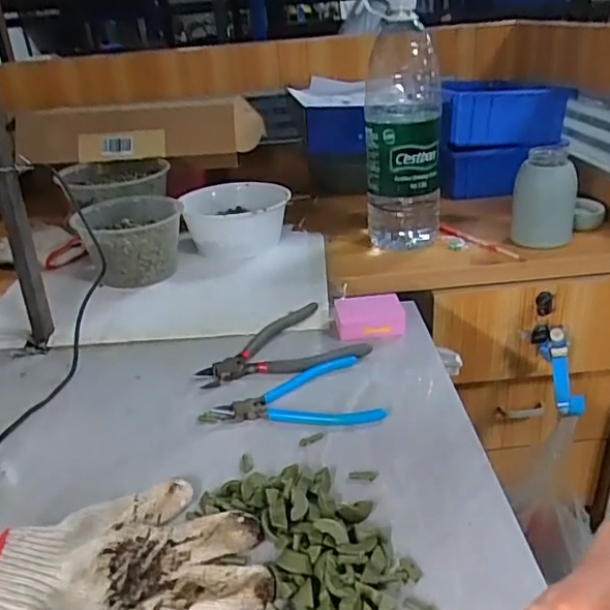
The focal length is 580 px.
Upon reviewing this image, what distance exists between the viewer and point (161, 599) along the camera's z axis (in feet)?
1.182

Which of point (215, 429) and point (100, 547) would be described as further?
point (215, 429)

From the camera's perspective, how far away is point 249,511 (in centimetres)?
41.6

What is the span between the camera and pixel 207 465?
47.8 cm

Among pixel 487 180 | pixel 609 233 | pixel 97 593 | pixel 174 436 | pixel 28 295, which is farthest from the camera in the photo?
pixel 487 180

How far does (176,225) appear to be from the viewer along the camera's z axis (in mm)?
813

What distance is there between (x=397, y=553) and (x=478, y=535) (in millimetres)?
57

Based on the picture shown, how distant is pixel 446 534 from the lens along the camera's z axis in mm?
395

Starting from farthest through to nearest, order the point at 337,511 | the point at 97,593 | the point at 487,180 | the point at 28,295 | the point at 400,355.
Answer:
the point at 487,180 > the point at 28,295 > the point at 400,355 > the point at 337,511 > the point at 97,593

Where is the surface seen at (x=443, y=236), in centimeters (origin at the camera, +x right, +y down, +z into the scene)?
(20.2, -10.0, 84.3)

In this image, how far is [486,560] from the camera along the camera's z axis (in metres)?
0.372

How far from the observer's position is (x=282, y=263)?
2.644ft

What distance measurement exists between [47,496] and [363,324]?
0.345m

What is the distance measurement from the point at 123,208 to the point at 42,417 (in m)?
0.378

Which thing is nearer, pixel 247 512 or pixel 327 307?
pixel 247 512

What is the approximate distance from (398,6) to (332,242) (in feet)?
1.076

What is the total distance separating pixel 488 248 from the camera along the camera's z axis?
801 mm

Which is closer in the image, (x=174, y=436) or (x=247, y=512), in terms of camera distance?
(x=247, y=512)

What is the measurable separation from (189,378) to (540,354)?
48.9cm

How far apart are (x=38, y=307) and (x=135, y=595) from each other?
1.364 ft

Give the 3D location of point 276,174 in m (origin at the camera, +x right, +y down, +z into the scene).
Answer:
(-0.057, -0.264, 1.164)

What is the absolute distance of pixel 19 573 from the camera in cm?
37.0

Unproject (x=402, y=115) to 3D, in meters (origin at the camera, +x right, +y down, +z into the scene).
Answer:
(0.126, -0.245, 0.745)
